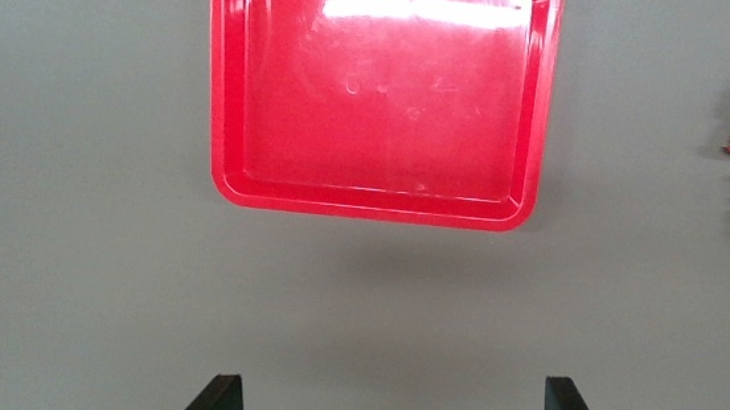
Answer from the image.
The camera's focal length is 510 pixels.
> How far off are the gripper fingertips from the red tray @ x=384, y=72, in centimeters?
40.2 cm.
